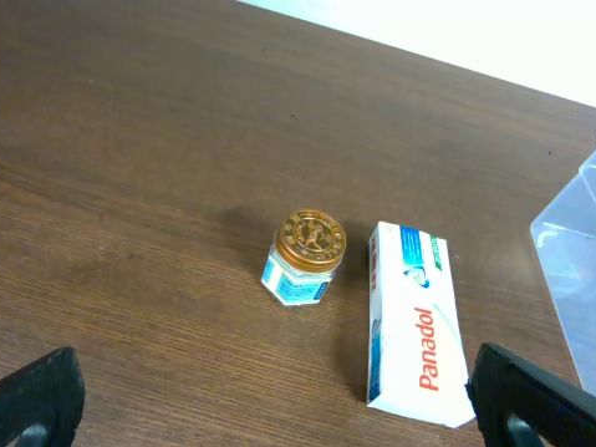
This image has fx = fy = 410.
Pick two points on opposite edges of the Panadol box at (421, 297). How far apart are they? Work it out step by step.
True size ≈ 12.3 cm
Opposite edges: (421, 230), (421, 420)
Size in pixels = 420 - 230 = 190 px
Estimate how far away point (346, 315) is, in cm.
25.7
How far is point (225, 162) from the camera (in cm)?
33.0
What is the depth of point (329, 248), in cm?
22.2
